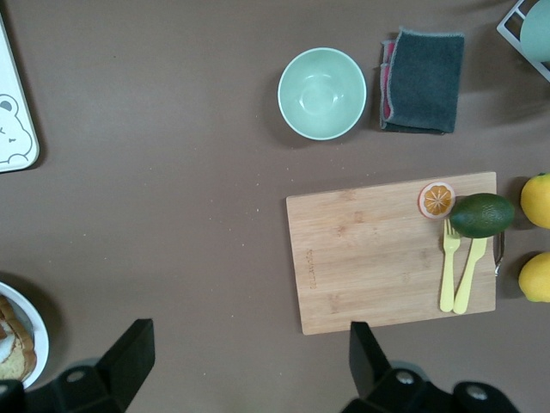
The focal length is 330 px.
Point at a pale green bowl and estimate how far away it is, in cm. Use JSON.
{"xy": [321, 95], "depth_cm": 48.8}
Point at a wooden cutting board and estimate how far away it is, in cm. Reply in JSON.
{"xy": [367, 253], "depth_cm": 53.6}
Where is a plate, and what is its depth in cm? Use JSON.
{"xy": [26, 311], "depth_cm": 54.0}
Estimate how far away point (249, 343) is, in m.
0.582
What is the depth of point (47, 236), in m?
0.540
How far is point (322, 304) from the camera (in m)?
0.552
